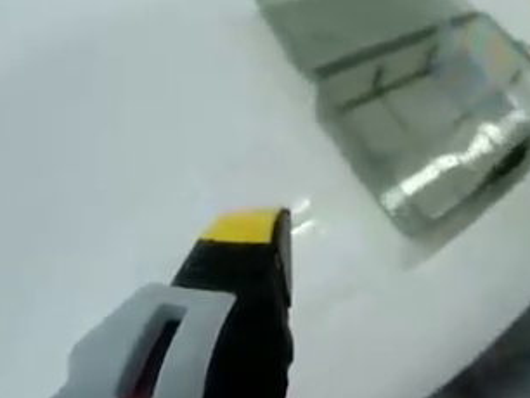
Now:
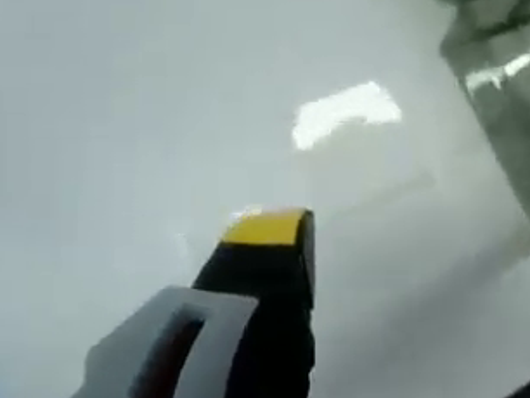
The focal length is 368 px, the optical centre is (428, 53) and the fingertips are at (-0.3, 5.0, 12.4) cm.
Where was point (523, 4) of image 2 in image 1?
[380, 75]
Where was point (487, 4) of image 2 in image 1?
[344, 79]
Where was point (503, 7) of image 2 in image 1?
[364, 81]
